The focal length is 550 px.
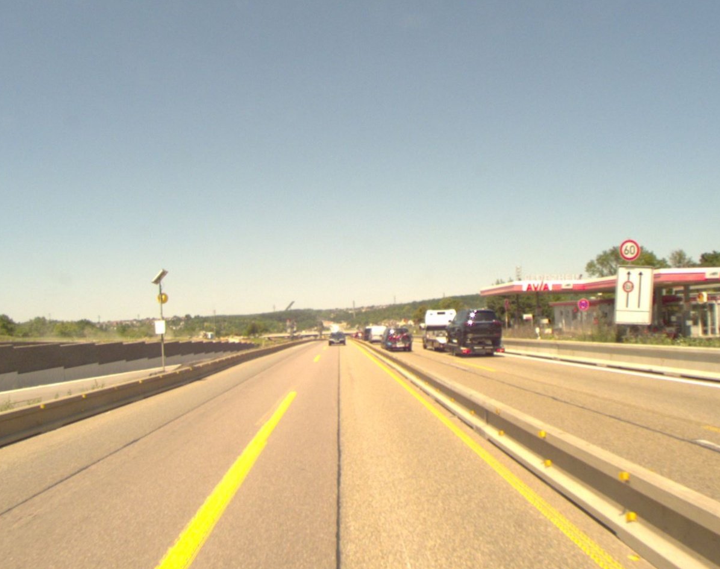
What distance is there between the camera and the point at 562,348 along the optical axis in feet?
74.1

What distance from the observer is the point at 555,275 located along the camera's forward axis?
164 feet

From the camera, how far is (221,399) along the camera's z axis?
13.3 meters

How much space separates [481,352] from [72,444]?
790 inches

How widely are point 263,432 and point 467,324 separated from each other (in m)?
18.4

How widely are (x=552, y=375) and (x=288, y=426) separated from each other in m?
10.8

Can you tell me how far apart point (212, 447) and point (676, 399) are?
30.8 ft

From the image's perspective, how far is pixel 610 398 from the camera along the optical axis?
39.2 ft

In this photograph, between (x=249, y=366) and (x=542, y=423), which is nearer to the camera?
(x=542, y=423)

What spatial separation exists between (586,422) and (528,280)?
42368 mm

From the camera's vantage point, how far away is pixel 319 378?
1777 cm

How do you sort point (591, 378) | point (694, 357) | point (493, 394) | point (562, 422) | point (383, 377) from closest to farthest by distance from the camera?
point (562, 422) → point (493, 394) → point (694, 357) → point (591, 378) → point (383, 377)

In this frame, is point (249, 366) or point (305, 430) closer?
point (305, 430)

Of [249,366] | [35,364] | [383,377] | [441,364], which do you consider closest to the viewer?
[383,377]

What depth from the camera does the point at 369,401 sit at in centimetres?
1200

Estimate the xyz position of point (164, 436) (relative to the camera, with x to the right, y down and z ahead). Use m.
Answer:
(-3.23, 2.50, 8.73)

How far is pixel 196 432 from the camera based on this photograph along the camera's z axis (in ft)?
29.5

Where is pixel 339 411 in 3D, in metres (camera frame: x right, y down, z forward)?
(-0.41, 2.48, 10.51)

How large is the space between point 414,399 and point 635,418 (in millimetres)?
4495

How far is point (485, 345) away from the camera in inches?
1095

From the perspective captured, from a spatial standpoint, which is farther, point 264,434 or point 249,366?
point 249,366

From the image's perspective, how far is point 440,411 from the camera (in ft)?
34.2

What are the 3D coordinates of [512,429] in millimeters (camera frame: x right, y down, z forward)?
(1698, 1626, 6099)
